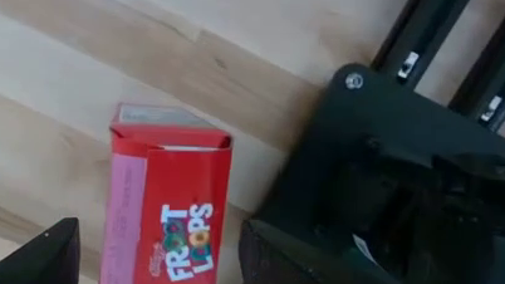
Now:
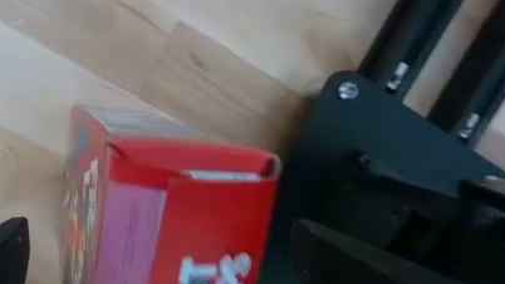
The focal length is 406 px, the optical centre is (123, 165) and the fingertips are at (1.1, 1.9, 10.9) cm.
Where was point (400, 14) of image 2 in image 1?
[412, 7]
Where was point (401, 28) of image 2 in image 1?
[411, 20]
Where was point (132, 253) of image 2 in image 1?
[128, 201]
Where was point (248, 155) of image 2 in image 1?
[210, 133]
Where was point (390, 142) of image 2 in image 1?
[399, 126]
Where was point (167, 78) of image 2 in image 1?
[195, 78]
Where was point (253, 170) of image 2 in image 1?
[212, 143]
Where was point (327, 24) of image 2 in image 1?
[340, 22]
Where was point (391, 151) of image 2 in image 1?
[401, 134]
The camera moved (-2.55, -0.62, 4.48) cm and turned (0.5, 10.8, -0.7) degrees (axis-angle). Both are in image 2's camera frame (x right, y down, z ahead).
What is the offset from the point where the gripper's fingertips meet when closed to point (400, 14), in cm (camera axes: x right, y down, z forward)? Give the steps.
Match in image 1: (412, 7)
Lens distortion: small
With the camera's turn undone = (412, 7) rotated by (-0.5, -10.8, 0.7) degrees = (310, 30)
Shift in x = 310 − 400 = -90 px
Pixels from centre = 310 − 123 = 187 px
Depth = (focal length × move right − pixels from centre × move ahead) ÷ shift = (406 × (-2.55) − 187 × 4.48) ÷ (-90) = (-1035.3 − 837.76) ÷ (-90) = -1873.06 ÷ (-90) = 20.8 cm
Right of the camera ≈ 14.4 cm
Down from the camera ≈ -7.9 cm
From the fingertips = (right, down, depth) − fingertips = (14.4, -7.9, 20.8) − (1.1, 1.9, 10.9) = (13.3, -9.8, 9.9) cm
Would closing now pinch that exact spot? no
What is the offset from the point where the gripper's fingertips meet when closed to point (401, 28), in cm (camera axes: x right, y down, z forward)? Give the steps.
Match in image 1: (411, 20)
Lens distortion: small
With the camera's turn undone = (411, 20) rotated by (-0.5, -10.8, 0.7) degrees = (309, 41)
Shift in x = 309 − 401 = -92 px
Pixels from centre = 309 − 123 = 186 px
Depth = (focal length × move right − pixels from centre × move ahead) ÷ shift = (406 × (-2.55) − 186 × 4.48) ÷ (-92) = (-1035.3 − 833.28) ÷ (-92) = -1868.58 ÷ (-92) = 20.3 cm
Right of the camera ≈ 14.1 cm
Down from the camera ≈ -7.0 cm
From the fingertips = (right, down, depth) − fingertips = (14.1, -7.0, 20.3) − (1.1, 1.9, 10.9) = (13.0, -8.9, 9.4) cm
Would closing now pinch that exact spot? no
